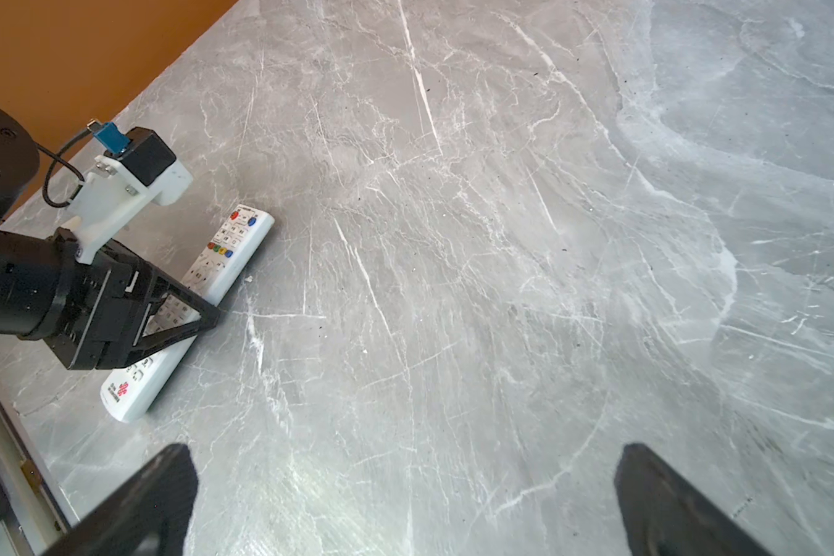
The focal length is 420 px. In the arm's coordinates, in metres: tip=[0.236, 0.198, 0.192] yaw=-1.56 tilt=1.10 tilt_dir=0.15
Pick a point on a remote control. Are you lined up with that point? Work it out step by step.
Remote control: pixel (231, 244)
Spot straight below the gripper: (493, 509)
Error right in the image ≈ -0.207 m
Error up in the image ≈ 0.193 m
Image right, in the arm's axes = (cos(yaw), sin(yaw)) = (cos(-1.56), sin(-1.56)) = (0.011, -1.000)
Image up, in the arm's axes = (-sin(yaw), cos(yaw)) = (1.000, 0.011)
Move = error right × image right + error up × image up = -0.207 × (0.011, -1.000) + 0.193 × (1.000, 0.011) = (0.191, 0.209) m
New position = tip + move = (0.236, 0.198) + (0.191, 0.209) = (0.427, 0.407) m
Length of the move = √(0.191² + 0.209²) = 0.283 m
Lined up (within 0.02 m)? 0.283 ≥ 0.02, so no
